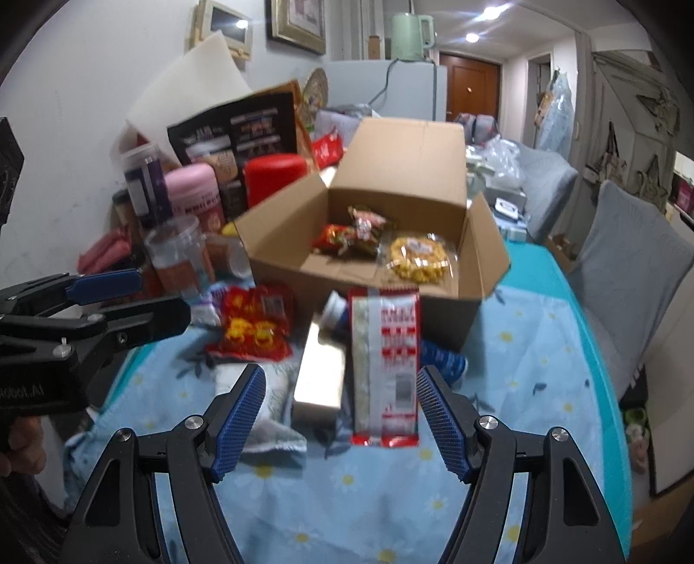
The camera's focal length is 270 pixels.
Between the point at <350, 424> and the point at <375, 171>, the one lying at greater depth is the point at <375, 171>.
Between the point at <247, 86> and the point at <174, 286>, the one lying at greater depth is the point at <247, 86>.
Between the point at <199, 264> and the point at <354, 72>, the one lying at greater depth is the point at <354, 72>.
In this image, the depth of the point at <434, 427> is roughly 9.1cm.
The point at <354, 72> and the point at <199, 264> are 103.1cm apart.
